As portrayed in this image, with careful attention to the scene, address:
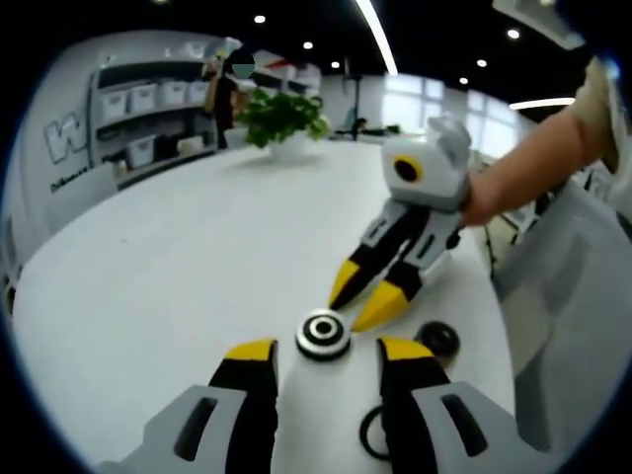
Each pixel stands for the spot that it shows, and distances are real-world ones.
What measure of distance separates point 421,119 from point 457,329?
5059mm

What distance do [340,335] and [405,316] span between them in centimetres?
7.5

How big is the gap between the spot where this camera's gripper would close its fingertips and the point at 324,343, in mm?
26

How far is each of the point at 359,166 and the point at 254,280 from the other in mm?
640

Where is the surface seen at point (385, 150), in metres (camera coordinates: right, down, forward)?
(0.052, -0.079, 0.162)

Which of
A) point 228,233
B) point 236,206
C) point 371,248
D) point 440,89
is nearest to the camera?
point 371,248

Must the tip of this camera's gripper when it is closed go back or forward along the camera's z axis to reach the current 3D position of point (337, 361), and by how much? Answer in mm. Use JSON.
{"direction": "forward", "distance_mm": 27}

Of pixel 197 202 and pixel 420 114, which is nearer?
pixel 197 202

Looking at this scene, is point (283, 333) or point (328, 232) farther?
point (328, 232)

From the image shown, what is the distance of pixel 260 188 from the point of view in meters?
0.482

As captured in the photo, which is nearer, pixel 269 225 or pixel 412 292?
pixel 412 292

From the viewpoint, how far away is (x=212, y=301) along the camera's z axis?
18.4 cm

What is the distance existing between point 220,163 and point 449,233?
3.001 ft

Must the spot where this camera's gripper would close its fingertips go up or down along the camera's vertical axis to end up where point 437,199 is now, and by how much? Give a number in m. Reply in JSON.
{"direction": "up", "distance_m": 0.096}

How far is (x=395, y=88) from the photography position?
144.39 inches

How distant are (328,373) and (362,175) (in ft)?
1.905

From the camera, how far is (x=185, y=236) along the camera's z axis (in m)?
0.283

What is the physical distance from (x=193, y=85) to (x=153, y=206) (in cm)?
192.7

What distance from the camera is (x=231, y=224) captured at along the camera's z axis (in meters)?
0.320

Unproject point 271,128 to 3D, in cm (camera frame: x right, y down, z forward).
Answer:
(-18.6, -40.0, 64.3)

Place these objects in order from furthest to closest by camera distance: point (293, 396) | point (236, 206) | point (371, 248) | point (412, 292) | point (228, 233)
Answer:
point (236, 206) → point (228, 233) → point (371, 248) → point (412, 292) → point (293, 396)

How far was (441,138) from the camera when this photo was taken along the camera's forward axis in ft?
0.435

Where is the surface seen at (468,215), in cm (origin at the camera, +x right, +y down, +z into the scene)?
(14.8, -2.8, 17.8)

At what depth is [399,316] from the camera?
0.182 m

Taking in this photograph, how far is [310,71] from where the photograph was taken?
123.70 inches

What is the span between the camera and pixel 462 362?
13.2 cm

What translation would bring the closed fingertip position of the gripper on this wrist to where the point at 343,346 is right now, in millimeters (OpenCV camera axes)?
(10, 16, 23)
